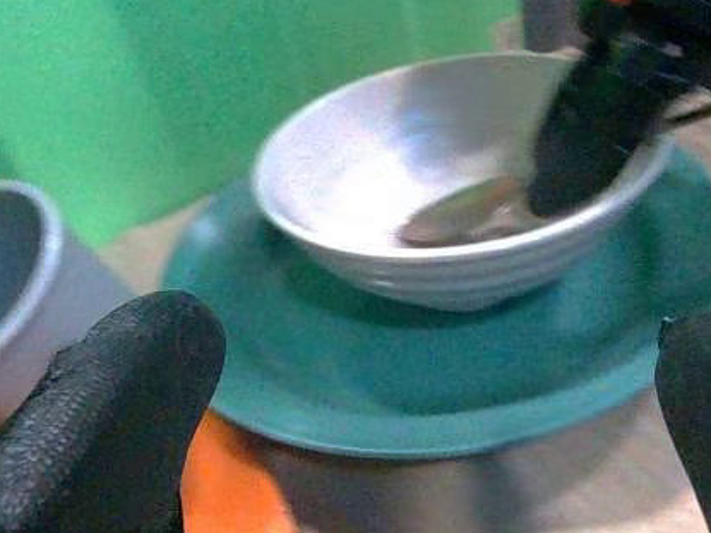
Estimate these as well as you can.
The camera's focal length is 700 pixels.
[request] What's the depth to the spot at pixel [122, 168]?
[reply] It's about 35.7 cm away.
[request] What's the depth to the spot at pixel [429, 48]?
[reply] It's about 41.1 cm away.
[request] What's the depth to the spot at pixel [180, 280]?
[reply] It's about 29.8 cm away.
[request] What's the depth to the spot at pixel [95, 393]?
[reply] It's about 7.0 cm away.
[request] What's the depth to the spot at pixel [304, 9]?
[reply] It's about 36.1 cm away.
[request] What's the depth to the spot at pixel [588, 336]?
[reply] It's about 25.0 cm away.
